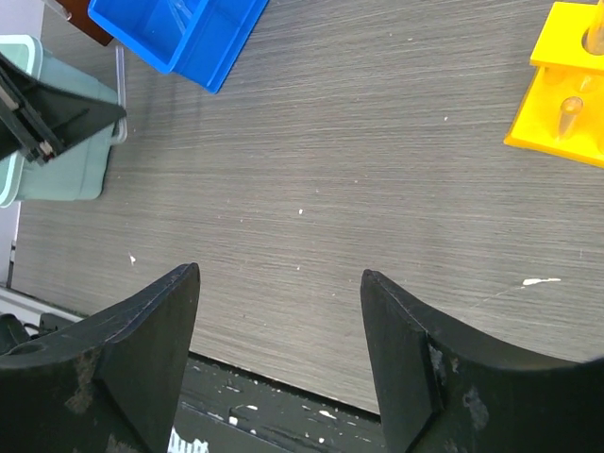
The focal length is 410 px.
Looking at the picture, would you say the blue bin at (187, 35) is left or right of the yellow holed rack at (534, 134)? left
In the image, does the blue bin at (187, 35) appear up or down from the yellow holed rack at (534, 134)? up
